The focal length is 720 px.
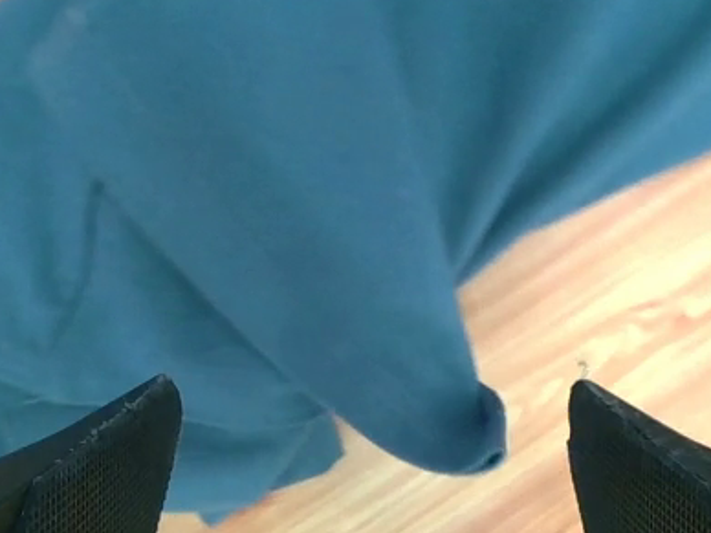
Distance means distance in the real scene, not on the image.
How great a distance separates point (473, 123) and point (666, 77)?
0.217 ft

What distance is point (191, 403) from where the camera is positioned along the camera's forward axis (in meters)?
0.224

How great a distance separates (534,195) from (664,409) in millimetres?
119

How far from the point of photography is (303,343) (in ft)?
0.717

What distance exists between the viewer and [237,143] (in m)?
0.211

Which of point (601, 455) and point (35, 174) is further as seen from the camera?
point (35, 174)

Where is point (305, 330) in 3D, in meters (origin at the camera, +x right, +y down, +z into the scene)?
(-0.015, 0.020, 0.219)

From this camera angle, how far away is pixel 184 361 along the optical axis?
22.1 centimetres

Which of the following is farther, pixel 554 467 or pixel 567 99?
pixel 554 467

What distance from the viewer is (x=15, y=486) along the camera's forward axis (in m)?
0.088

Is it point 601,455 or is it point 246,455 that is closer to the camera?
point 601,455

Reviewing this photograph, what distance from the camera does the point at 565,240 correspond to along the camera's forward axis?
268 mm

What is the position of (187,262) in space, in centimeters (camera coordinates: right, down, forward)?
(-4.9, -0.1, 21.3)

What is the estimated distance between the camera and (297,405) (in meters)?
0.223

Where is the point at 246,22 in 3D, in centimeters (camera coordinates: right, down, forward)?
(-3.1, -6.9, 20.7)

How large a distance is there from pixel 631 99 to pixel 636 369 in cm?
11.1

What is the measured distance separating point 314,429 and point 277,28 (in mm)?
142

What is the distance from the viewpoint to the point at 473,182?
230mm

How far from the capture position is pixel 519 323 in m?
0.275

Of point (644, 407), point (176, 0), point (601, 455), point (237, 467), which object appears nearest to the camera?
point (601, 455)

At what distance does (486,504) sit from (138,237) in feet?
0.591

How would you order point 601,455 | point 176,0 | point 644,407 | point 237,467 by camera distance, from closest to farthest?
point 601,455, point 176,0, point 237,467, point 644,407

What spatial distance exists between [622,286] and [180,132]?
173mm
